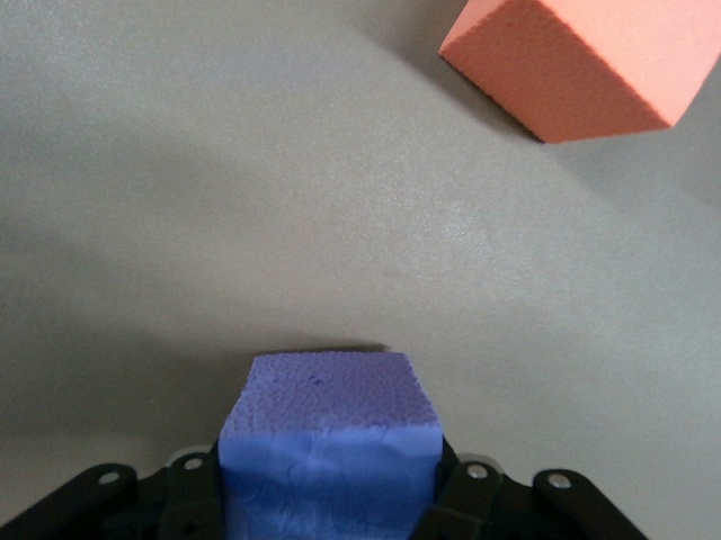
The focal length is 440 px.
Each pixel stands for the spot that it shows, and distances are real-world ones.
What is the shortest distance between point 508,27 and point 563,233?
0.09 meters

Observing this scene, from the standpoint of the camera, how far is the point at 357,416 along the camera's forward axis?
115 mm

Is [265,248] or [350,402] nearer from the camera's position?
[350,402]

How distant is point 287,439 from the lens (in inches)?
4.25

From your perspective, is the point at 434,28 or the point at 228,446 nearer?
the point at 228,446

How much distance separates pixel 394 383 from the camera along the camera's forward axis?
0.14 m

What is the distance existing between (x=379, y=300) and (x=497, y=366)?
0.207 ft

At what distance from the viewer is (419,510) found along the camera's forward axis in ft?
0.38

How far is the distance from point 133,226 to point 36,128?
0.134 ft

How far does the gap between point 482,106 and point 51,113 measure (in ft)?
0.49

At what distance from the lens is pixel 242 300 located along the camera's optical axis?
163 millimetres

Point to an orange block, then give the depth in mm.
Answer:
(586, 68), 120 mm

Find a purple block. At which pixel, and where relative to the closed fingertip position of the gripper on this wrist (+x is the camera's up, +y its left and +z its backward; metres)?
(327, 394), offset (0.027, 0.000, 0.037)

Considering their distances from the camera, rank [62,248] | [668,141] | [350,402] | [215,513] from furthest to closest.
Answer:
[668,141] → [62,248] → [350,402] → [215,513]

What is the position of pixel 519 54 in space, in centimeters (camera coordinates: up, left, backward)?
(6.7, -4.7, -13.2)

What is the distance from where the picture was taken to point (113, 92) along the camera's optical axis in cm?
14.1

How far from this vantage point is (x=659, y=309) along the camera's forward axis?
20.6cm

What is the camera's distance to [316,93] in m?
0.15

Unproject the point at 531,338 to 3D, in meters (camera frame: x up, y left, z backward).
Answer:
(-0.028, -0.074, -0.193)
